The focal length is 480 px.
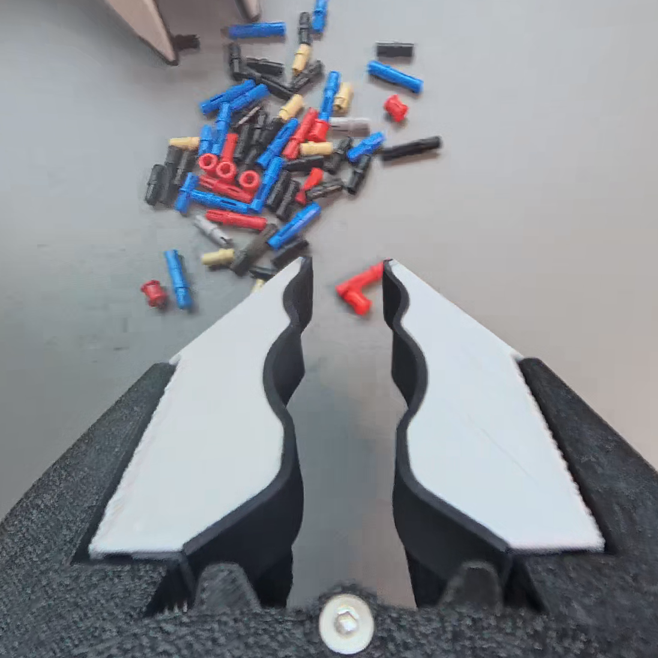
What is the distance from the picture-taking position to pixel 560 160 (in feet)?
0.594

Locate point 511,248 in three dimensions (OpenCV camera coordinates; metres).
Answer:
(0.069, -0.030, 0.176)

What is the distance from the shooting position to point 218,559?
0.218 feet

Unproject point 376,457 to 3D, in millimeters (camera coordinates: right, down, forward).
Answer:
(17, 43, 167)

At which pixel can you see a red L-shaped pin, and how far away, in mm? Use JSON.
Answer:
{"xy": [358, 288], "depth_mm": 175}

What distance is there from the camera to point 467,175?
0.184 m

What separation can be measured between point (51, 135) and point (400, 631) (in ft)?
0.753

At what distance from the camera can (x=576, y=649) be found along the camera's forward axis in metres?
0.050

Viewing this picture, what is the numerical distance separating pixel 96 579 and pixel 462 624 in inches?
1.73

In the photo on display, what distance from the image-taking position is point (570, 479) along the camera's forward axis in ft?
0.233

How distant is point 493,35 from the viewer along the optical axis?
0.195 meters

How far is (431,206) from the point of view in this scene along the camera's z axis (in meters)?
0.183

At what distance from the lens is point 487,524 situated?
65 mm
